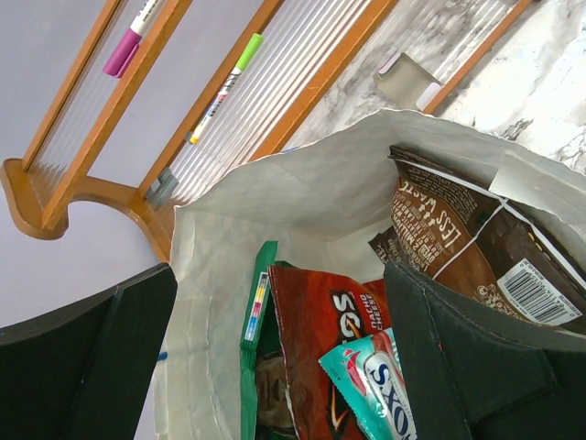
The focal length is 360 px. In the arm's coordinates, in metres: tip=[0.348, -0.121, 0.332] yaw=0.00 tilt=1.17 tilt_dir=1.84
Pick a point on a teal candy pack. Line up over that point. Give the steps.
Teal candy pack: at (363, 367)
Spot straight below the gripper: (433, 290)
Error right in the image ≈ -0.031 m
Error up in the image ≈ -0.065 m
Image right, in the arm's axes = (cos(yaw), sin(yaw)) = (cos(0.00), sin(0.00)) = (1.000, 0.000)
Image up, in the arm's axes = (-sin(yaw), cos(yaw)) = (0.000, 1.000)
Move = error right × image right + error up × image up = -0.031 × (1.000, 0.000) + (-0.065) × (0.000, 1.000) = (-0.031, -0.065) m
Target = tip + move = (0.348, -0.121) + (-0.031, -0.065) = (0.317, -0.186) m
Length of the move = √((-0.031)² + (-0.065)²) = 0.072 m
Lined up already (within 0.02 m)? 0.072 ≥ 0.02, so no
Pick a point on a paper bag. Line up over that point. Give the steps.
Paper bag: at (318, 199)
Spot straight below the gripper: (433, 290)
Error right in the image ≈ -0.053 m
Error up in the image ≈ 0.072 m
Image right, in the arm's axes = (cos(yaw), sin(yaw)) = (cos(0.00), sin(0.00)) = (1.000, 0.000)
Image up, in the arm's axes = (-sin(yaw), cos(yaw)) = (0.000, 1.000)
Move = error right × image right + error up × image up = -0.053 × (1.000, 0.000) + 0.072 × (0.000, 1.000) = (-0.053, 0.072) m
Target = tip + move = (0.348, -0.121) + (-0.053, 0.072) = (0.295, -0.049) m
Length of the move = √((-0.053)² + 0.072²) = 0.089 m
Lined up already (within 0.02 m)? 0.089 ≥ 0.02, so no
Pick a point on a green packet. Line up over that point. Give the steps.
Green packet: at (265, 414)
Spot straight below the gripper: (433, 290)
Error right in the image ≈ -0.090 m
Error up in the image ≈ -0.097 m
Image right, in the arm's axes = (cos(yaw), sin(yaw)) = (cos(0.00), sin(0.00)) = (1.000, 0.000)
Image up, in the arm's axes = (-sin(yaw), cos(yaw)) = (0.000, 1.000)
Move = error right × image right + error up × image up = -0.090 × (1.000, 0.000) + (-0.097) × (0.000, 1.000) = (-0.090, -0.097) m
Target = tip + move = (0.348, -0.121) + (-0.090, -0.097) = (0.258, -0.218) m
Length of the move = √((-0.090)² + (-0.097)²) = 0.132 m
Lined up already (within 0.02 m)? 0.132 ≥ 0.02, so no
